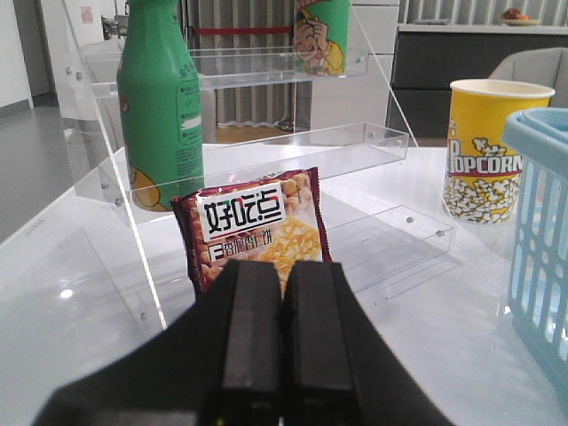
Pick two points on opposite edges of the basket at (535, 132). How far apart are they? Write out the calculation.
Real size ≈ 20.3 cm
Edges: (535, 108), (535, 357)
Size in the image = 357 - 108 = 249 px
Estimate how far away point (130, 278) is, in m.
0.463
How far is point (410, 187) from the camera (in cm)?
71.4
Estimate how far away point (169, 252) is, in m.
0.514
